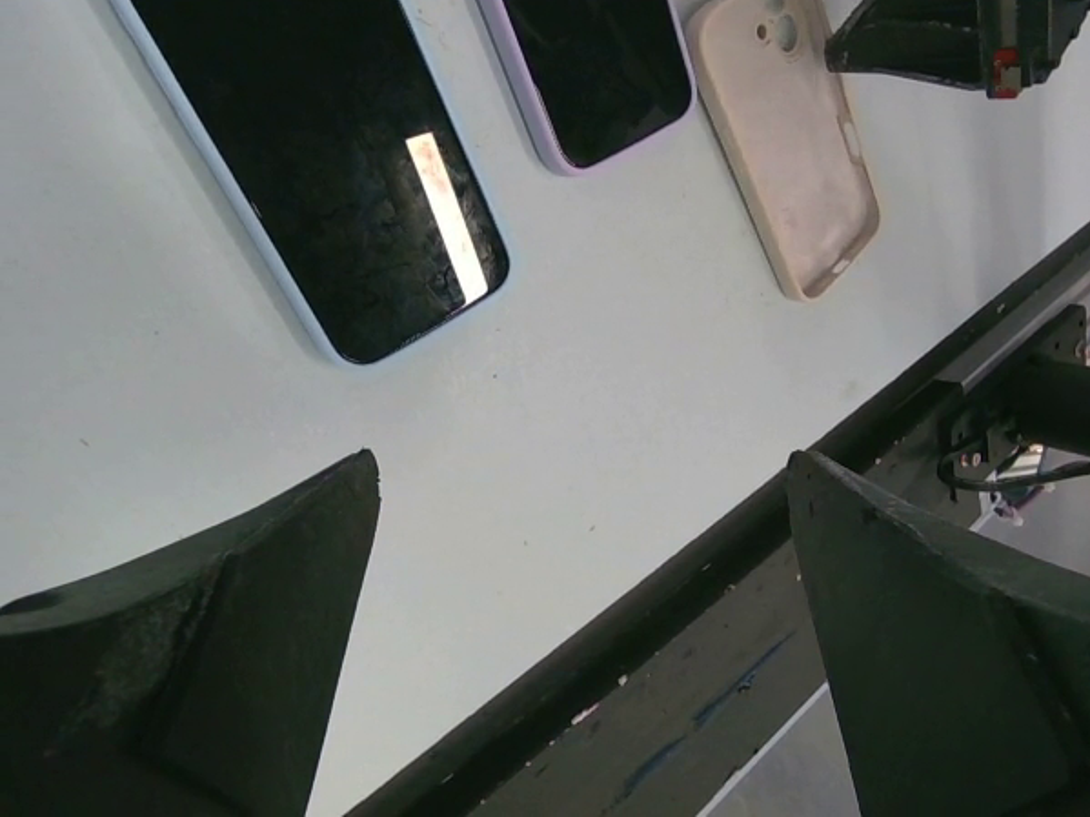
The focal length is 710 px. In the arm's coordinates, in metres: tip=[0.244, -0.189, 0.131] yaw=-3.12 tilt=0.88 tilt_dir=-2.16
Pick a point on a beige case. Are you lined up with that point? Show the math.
Beige case: pixel (777, 108)
Where the gripper would land if it went straight down: (384, 381)
Error right in the image ≈ 0.195 m
Error up in the image ≈ 0.109 m
Image right, in the arm's axes = (cos(yaw), sin(yaw)) = (cos(-3.12), sin(-3.12)) = (-1.000, -0.022)
Image up, in the arm's axes = (-sin(yaw), cos(yaw)) = (0.022, -1.000)
Move = error right × image right + error up × image up = 0.195 × (-1.000, -0.022) + 0.109 × (0.022, -1.000) = (-0.193, -0.113) m
Goal = tip + move = (0.244, -0.189) + (-0.193, -0.113) = (0.051, -0.302) m
Length of the move = √((-0.193)² + (-0.113)²) = 0.224 m
Lined up (within 0.02 m)? 0.224 ≥ 0.02, so no
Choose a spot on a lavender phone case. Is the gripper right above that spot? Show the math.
Lavender phone case: pixel (506, 35)
Where the gripper would land if it went straight down: (384, 381)
Error right in the image ≈ 0.046 m
Error up in the image ≈ 0.117 m
Image right, in the arm's axes = (cos(yaw), sin(yaw)) = (cos(-3.12), sin(-3.12)) = (-1.000, -0.022)
Image up, in the arm's axes = (-sin(yaw), cos(yaw)) = (0.022, -1.000)
Move = error right × image right + error up × image up = 0.046 × (-1.000, -0.022) + 0.117 × (0.022, -1.000) = (-0.043, -0.118) m
Goal = tip + move = (0.244, -0.189) + (-0.043, -0.118) = (0.201, -0.307) m
Length of the move = √((-0.043)² + (-0.118)²) = 0.126 m
Lined up (within 0.02 m)? 0.126 ≥ 0.02, so no
